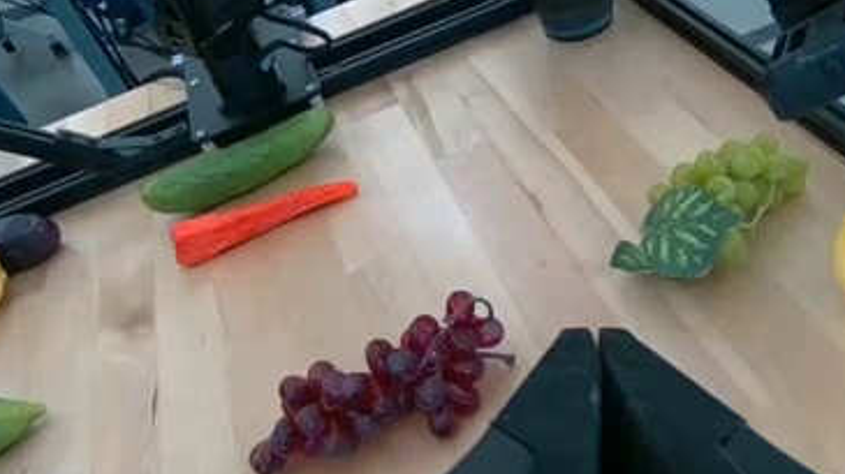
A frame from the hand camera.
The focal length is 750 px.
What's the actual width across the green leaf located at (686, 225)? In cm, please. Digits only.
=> 4.7
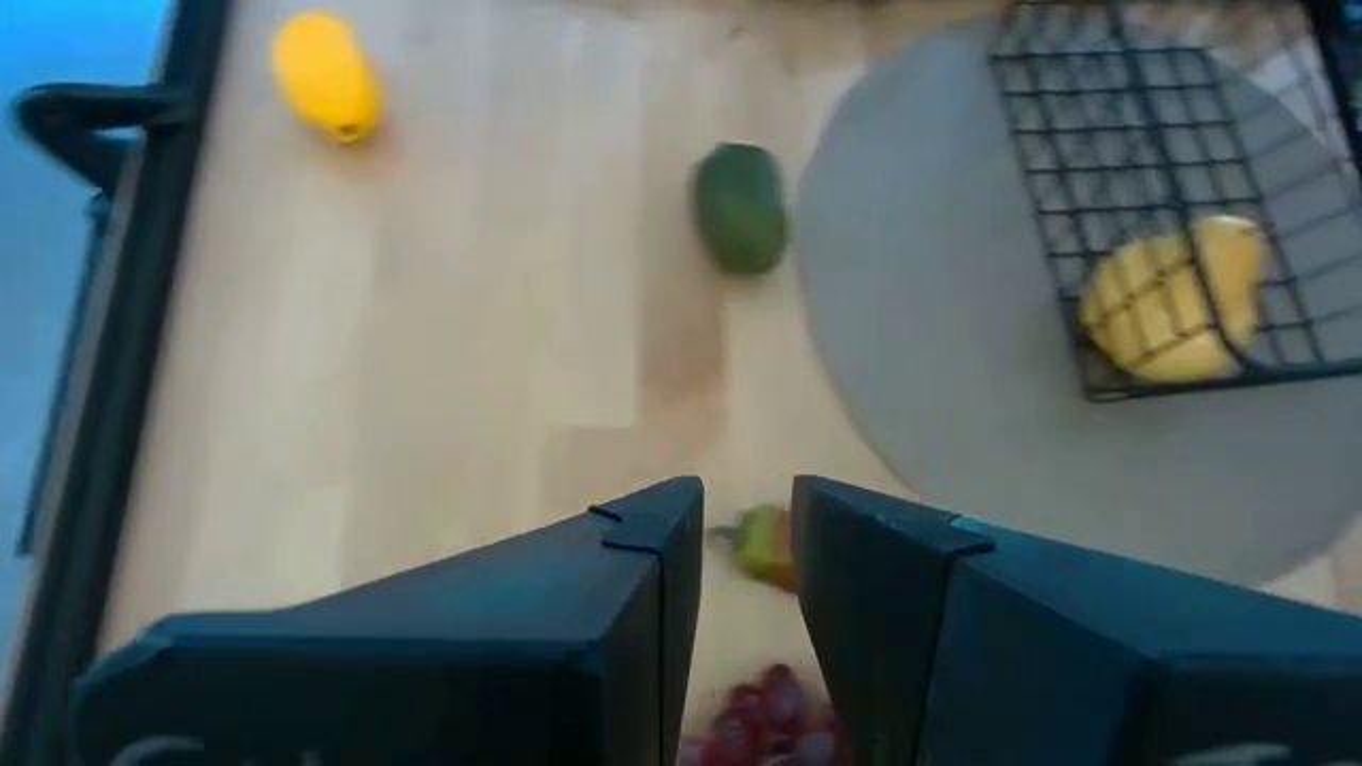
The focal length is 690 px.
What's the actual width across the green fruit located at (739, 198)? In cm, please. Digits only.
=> 4.8
